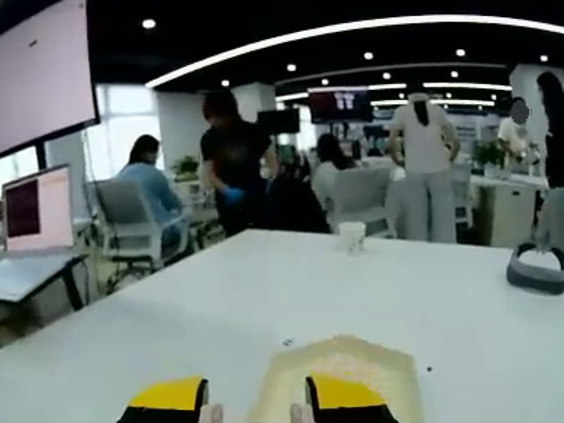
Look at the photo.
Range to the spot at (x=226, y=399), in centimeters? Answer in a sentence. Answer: From the lens, the spot at (x=226, y=399) is about 34.4 cm away.
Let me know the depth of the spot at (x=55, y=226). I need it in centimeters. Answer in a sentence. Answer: From where the picture was taken, the spot at (x=55, y=226) is about 65.3 cm away.
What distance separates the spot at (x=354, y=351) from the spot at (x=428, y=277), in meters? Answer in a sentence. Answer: Taking depth into account, the spot at (x=354, y=351) and the spot at (x=428, y=277) are 0.346 m apart.
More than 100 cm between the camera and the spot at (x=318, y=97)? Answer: Yes
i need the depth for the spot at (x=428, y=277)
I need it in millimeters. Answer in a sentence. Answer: The spot at (x=428, y=277) appears at a camera distance of 648 mm.
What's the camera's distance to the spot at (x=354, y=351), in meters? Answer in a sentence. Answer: The spot at (x=354, y=351) lies at roughly 0.400 m from the camera.
